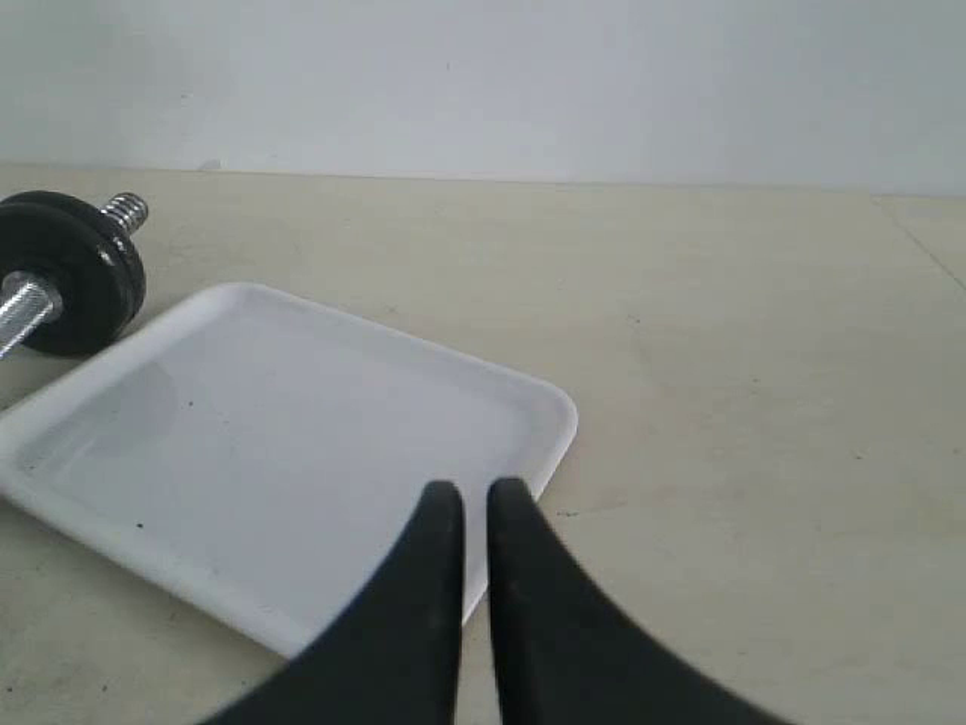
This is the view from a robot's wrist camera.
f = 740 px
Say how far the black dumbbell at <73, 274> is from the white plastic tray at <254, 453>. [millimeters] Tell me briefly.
Around 143 mm, point to point.

